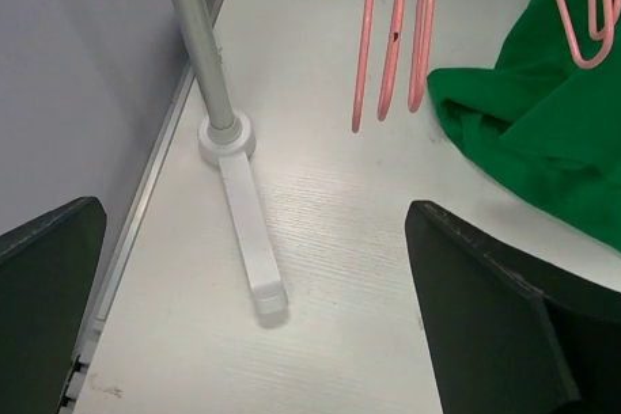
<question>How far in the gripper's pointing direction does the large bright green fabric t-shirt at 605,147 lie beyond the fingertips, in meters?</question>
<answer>About 0.186 meters along the axis.</answer>
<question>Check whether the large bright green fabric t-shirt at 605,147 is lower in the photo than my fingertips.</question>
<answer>No.</answer>
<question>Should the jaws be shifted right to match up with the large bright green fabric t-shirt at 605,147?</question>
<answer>Yes.</answer>
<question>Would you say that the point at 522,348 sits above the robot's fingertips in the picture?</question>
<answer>No.</answer>
